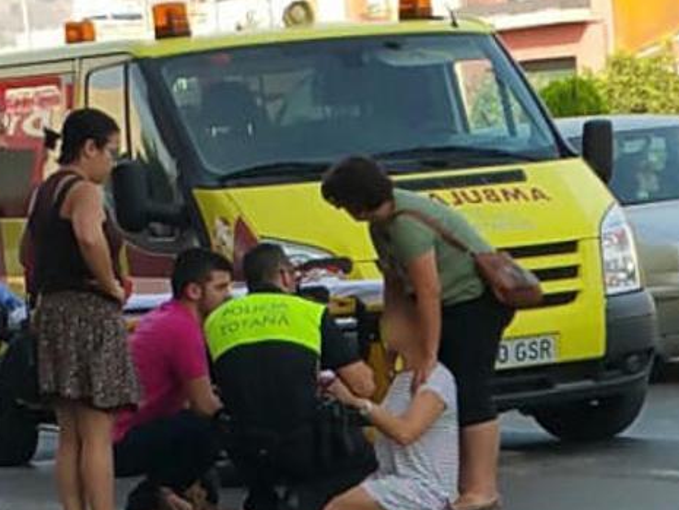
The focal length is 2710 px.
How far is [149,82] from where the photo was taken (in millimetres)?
13342

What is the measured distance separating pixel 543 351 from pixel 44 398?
9.28 ft

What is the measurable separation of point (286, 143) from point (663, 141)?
541 centimetres

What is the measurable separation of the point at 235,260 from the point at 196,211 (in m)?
0.43

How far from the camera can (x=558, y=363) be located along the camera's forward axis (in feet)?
41.6

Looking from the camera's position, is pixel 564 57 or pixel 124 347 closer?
pixel 124 347

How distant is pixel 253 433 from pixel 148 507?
0.78 m

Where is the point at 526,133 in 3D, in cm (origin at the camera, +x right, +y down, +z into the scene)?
(93, -60, 1352)

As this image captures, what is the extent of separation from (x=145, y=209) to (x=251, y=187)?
1.67 ft

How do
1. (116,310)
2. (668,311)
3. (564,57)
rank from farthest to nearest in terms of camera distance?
(564,57)
(668,311)
(116,310)

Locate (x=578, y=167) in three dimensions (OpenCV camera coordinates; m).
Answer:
(1.18, -0.43, 13.29)

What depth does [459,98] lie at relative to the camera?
536 inches

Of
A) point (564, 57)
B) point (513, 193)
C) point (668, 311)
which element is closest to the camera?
point (513, 193)

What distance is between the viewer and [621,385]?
12936 millimetres

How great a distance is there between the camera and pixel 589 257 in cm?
1275

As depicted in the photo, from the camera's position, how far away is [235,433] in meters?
10.8

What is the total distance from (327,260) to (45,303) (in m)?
1.95

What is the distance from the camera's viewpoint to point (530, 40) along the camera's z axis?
6792 centimetres

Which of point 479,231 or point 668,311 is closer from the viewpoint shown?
point 479,231

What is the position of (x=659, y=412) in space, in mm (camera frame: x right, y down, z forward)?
(1771, 874, 14991)

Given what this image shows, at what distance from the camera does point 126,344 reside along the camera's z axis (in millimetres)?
10739

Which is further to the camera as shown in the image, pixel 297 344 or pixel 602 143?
pixel 602 143

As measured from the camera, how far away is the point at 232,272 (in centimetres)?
1228
